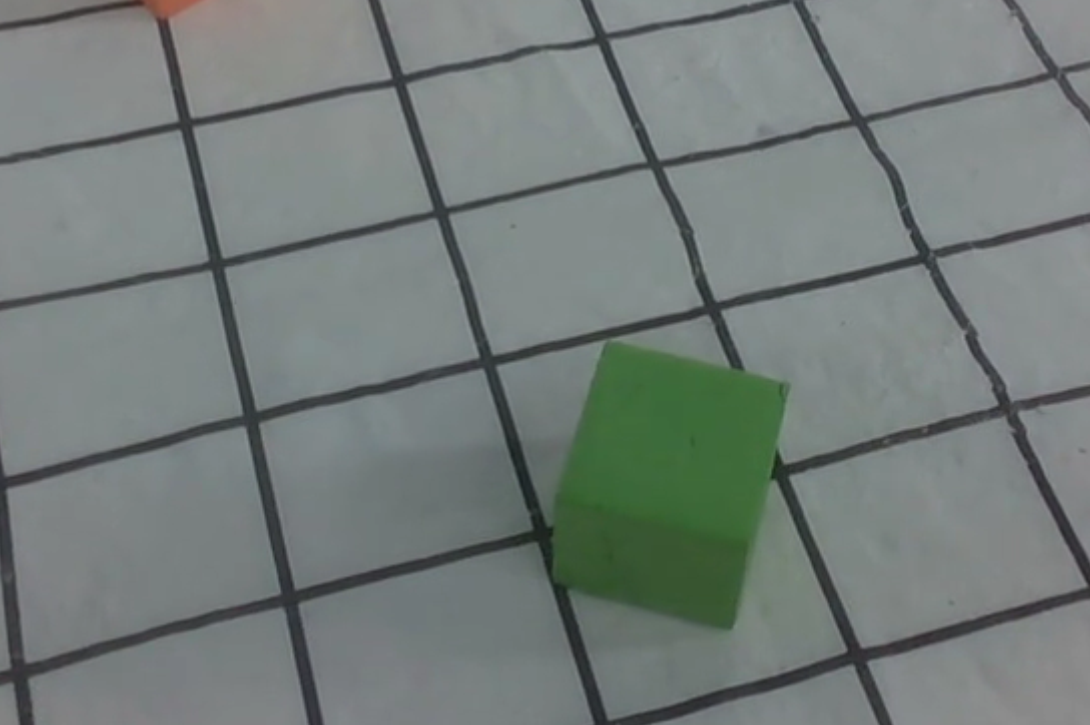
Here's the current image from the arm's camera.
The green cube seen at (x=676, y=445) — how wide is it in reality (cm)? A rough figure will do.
4
